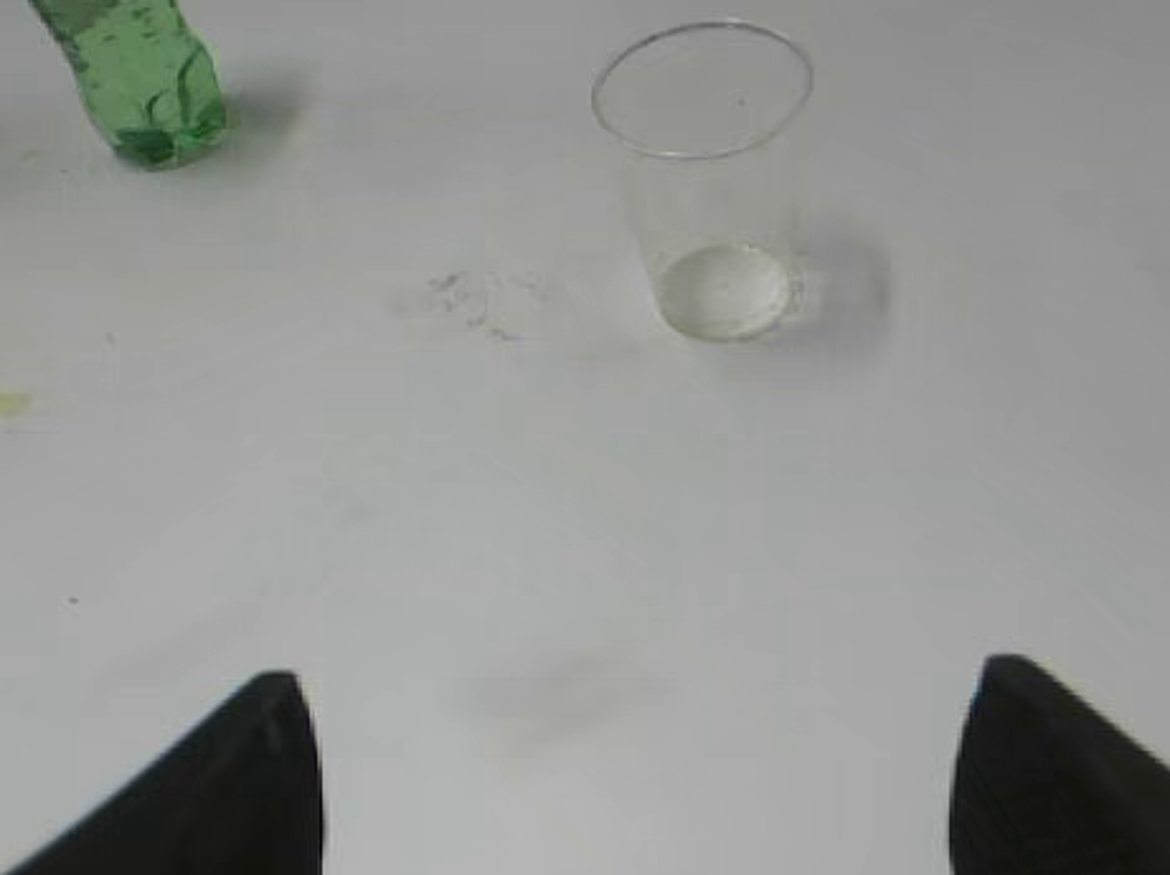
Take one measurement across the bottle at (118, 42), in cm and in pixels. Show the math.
Physical span ≈ 5.0 cm
Opposite edges: (71, 66), (178, 12)
Apparent span = √((178 − 71)² + (66 − 12)²) = 120 px
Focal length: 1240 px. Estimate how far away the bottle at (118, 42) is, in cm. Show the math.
Depth = focal length × physical span / apparent span = 1240 × 5.0 / 120 = 51.7 cm
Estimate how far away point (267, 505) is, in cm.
44.1
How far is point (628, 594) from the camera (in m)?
0.400
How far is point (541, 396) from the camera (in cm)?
45.7
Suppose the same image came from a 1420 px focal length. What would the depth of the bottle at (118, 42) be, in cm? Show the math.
Depth = focal length × physical span / apparent span = 1420 × 5.0 / 120 = 59.2 cm
